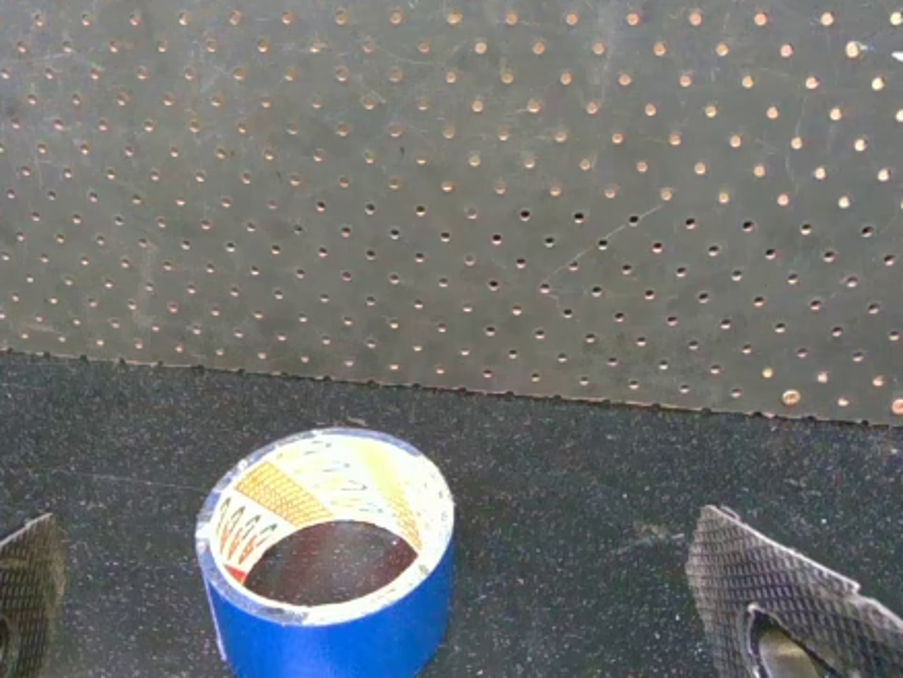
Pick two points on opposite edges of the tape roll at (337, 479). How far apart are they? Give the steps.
Actual size ≈ 8.3 cm
Edges: (198, 553), (452, 553)
Size in the image = 452 - 198 = 254 px
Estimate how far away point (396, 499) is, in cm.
27.2
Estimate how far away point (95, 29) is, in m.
0.332
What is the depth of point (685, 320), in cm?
33.7
